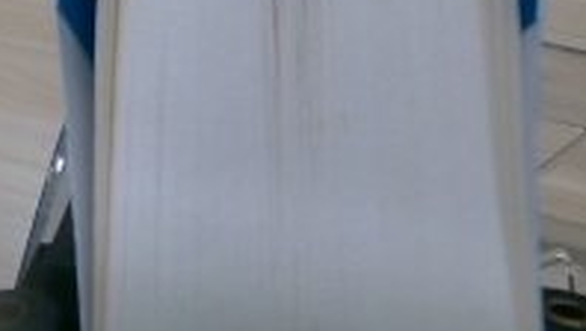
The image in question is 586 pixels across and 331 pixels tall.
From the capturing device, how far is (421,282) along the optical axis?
2.61 inches

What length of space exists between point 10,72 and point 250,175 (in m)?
0.288

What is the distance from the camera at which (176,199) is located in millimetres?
65

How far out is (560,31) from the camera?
0.361 m

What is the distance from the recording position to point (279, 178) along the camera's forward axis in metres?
0.066

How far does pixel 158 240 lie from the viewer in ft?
0.209

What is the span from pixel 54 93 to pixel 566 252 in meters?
0.255

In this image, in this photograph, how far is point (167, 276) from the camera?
0.207 feet

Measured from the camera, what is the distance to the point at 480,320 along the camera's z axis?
0.066 meters

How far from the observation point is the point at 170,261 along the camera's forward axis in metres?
0.063

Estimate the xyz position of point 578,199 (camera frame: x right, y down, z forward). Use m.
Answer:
(0.132, 0.016, 0.327)

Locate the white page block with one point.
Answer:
(303,113)

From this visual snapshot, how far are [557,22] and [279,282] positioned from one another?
1.113 feet

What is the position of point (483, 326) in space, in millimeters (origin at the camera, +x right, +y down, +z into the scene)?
(18, 16, 66)
